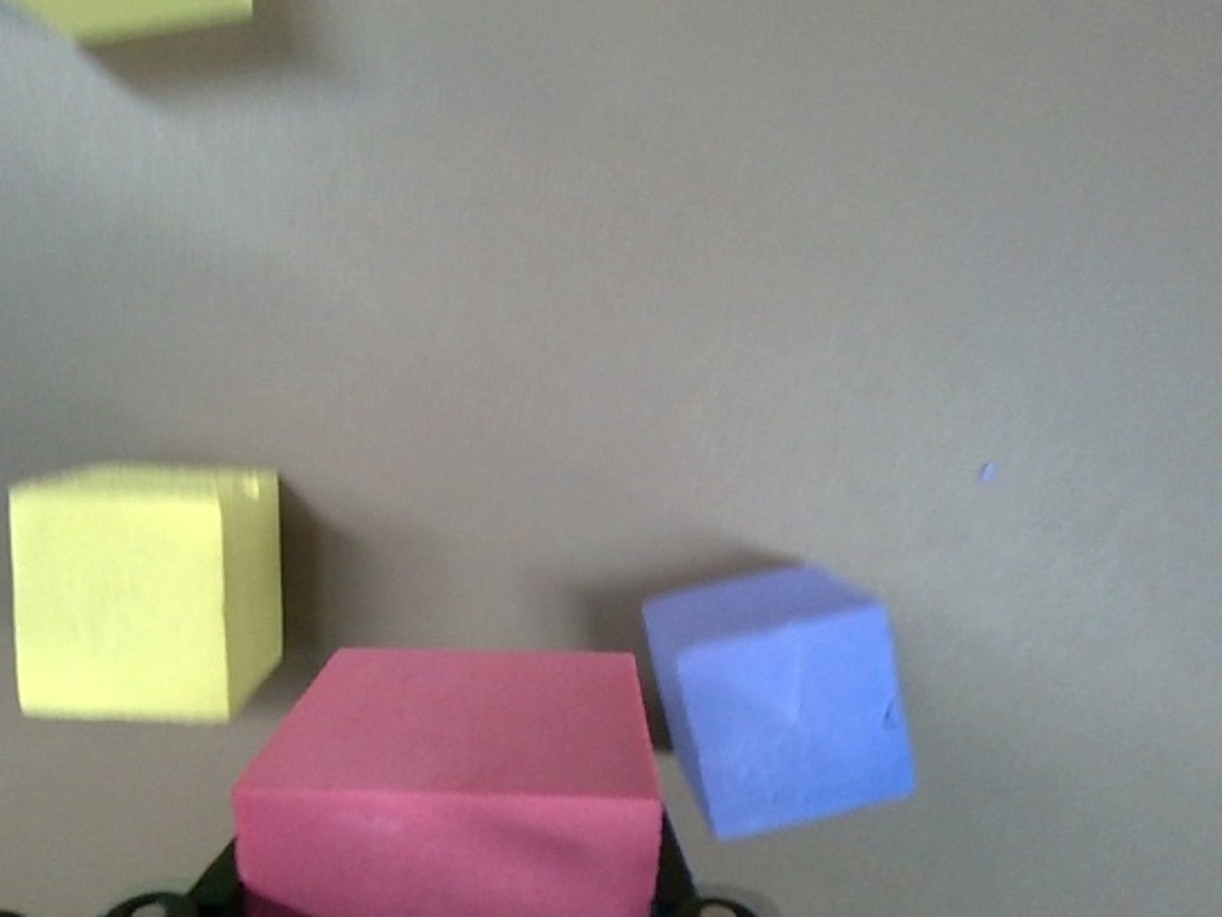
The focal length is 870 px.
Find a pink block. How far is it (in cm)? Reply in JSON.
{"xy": [449, 808], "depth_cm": 11.5}
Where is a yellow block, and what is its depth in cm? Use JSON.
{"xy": [146, 563], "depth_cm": 23.3}
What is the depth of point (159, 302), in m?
0.279
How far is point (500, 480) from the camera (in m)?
0.289
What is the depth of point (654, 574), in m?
0.295
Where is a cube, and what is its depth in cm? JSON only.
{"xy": [774, 668], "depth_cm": 23.9}
